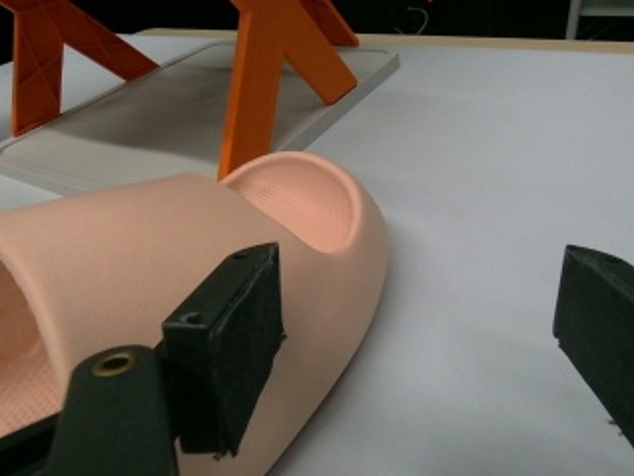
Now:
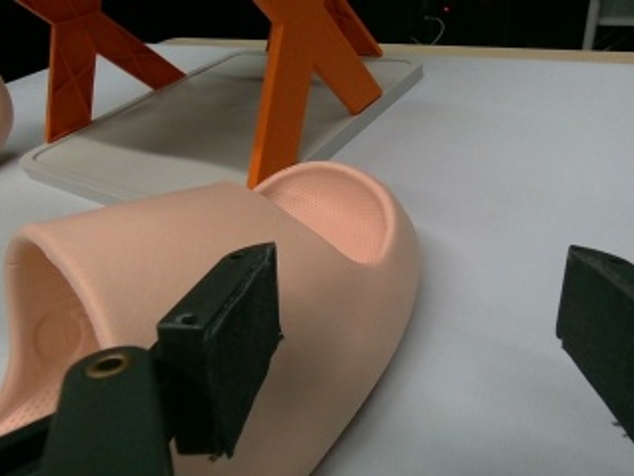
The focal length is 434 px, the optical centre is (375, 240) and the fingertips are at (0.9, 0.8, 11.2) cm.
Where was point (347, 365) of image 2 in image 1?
[312, 353]
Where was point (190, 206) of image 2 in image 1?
[147, 197]
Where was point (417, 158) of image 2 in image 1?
[391, 148]
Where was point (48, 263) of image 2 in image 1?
out of view
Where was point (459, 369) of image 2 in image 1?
[431, 358]
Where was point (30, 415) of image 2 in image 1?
out of view
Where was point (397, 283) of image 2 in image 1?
[364, 272]
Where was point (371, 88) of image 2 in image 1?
[346, 78]
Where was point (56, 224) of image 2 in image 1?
[2, 217]
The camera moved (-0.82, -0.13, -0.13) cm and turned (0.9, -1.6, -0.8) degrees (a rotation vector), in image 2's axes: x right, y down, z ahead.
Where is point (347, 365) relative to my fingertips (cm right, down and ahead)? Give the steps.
Match in image 1: (312, 353)
Lens distortion: small
Without the rotation = (312, 353) rotated by (-0.9, 1.6, 0.8) degrees = (322, 359)
Parallax in x = 322 - 347 = -25 px
Pixels from centre = 322 - 375 = -53 px
Depth = (focal length * move right - pixels from centre * move ahead) / parallax = (434 * (-0.82) - (-53) * (-0.13)) / (-25) = (-355.88 - 6.89) / (-25) = -362.77 / (-25) = 14.5 cm
Right of the camera = (x - centre x) * depth / focal length = (347 - 375) * 14.5 / 434 = -0.9 cm
Down from the camera = (y - centre y) * depth / focal length = (365 - 240) * 14.5 / 434 = 4.2 cm
Offset = (right, down, depth) - fingertips = (-0.9, 4.2, 14.5) - (0.9, 0.8, 11.2) = (-1.8, 3.4, 3.3) cm
Would closing now pinch that exact spot? no
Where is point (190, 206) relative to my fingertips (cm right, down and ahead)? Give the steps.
Match in image 1: (147, 197)
Lens distortion: small
Without the rotation = (147, 197) rotated by (-0.9, 1.6, 0.8) degrees = (163, 201)
Parallax in x = 163 - 190 = -27 px
Pixels from centre = 163 - 375 = -212 px
Depth = (focal length * move right - pixels from centre * move ahead) / parallax = (434 * (-0.82) - (-212) * (-0.13)) / (-27) = (-355.88 - 27.56) / (-27) = -383.44 / (-27) = 14.2 cm
Right of the camera = (x - centre x) * depth / focal length = (190 - 375) * 14.2 / 434 = -6.1 cm
Down from the camera = (y - centre y) * depth / focal length = (206 - 240) * 14.2 / 434 = -1.1 cm
Offset = (right, down, depth) - fingertips = (-6.1, -1.1, 14.2) - (0.9, 0.8, 11.2) = (-7.0, -1.9, 3.0) cm
Would closing now pinch that exact spot? no
